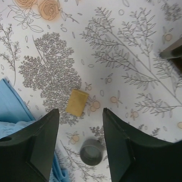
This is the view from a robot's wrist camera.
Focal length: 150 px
From this vantage point, how far off is point column 68, row 128?
A: 146.1 centimeters
B: 40.9 centimeters
C: 77.3 centimeters
D: 21.6 centimeters
Answer:
D
What's the distance from my viewpoint to point column 152, row 73?
A: 77.8 centimeters
B: 18.6 centimeters
C: 38.0 centimeters
D: 9.1 centimeters
Answer:
B
Find the real distance, not the image one, between point column 152, row 73 and the tan eraser block at column 77, row 102.
A: 15.9 centimeters
B: 6.4 centimeters
C: 10.1 centimeters
Answer:
C
Does the camera see the tan eraser block at column 77, row 102 at a greater distance than point column 123, row 159?
A: No
B: Yes
Answer:
B
